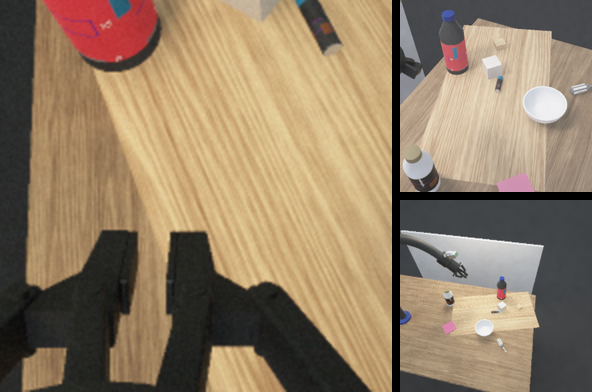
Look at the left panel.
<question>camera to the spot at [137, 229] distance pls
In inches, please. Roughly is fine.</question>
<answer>about 15 in</answer>
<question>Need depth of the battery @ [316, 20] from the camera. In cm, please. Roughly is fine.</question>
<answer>about 38 cm</answer>
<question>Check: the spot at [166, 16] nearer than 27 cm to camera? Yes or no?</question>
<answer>no</answer>
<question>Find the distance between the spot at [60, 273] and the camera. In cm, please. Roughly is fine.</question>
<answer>about 38 cm</answer>
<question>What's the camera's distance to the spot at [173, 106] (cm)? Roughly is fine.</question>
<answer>about 40 cm</answer>
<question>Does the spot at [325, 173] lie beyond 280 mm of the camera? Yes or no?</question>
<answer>yes</answer>
